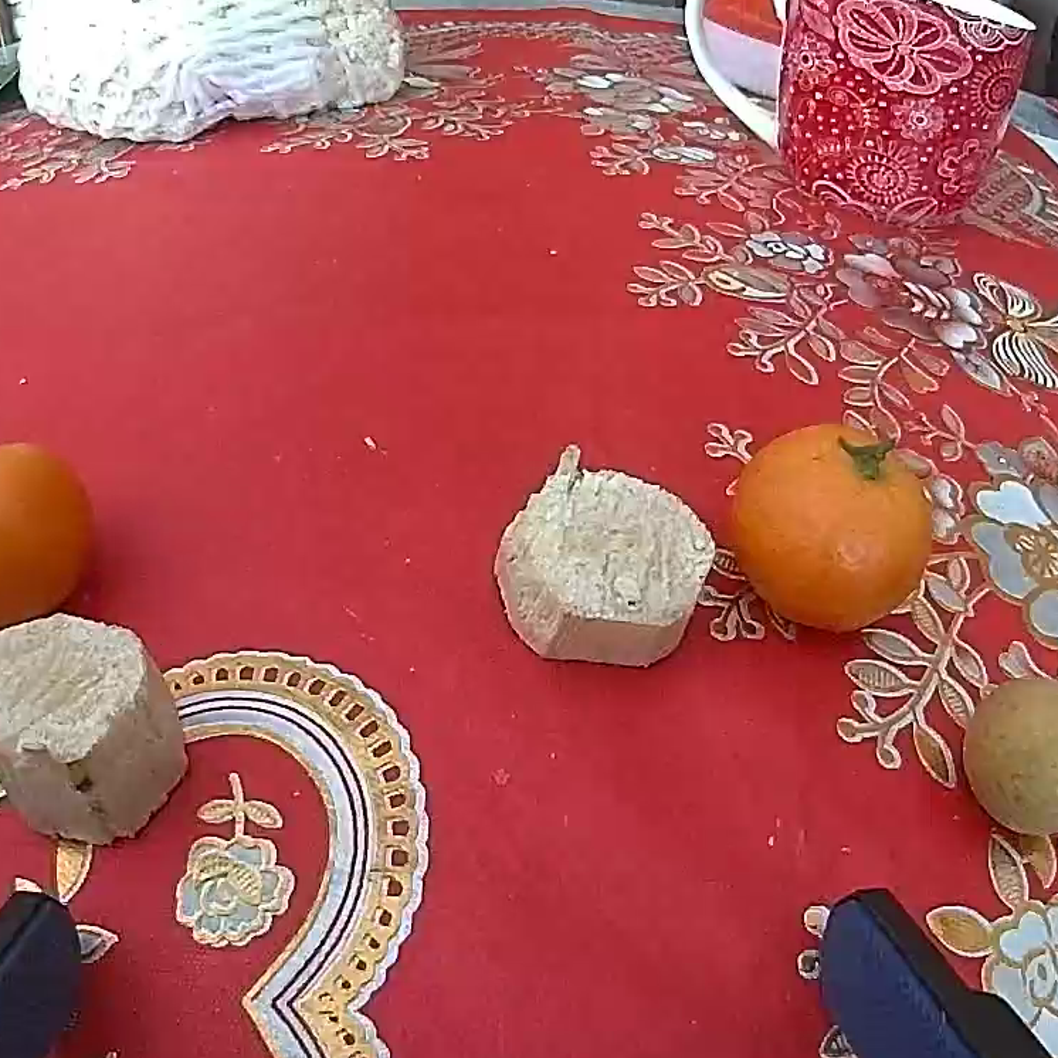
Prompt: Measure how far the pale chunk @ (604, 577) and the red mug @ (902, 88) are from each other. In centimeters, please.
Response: Straight line: 20.8 cm.

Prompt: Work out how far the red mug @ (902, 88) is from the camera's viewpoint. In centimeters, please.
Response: I'd say 19.6 cm.

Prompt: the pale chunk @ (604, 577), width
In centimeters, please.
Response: roughly 3.2 cm

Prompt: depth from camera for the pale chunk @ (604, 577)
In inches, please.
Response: 5.1 in, roughly.

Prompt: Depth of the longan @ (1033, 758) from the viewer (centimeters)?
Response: Approximately 10.7 cm.

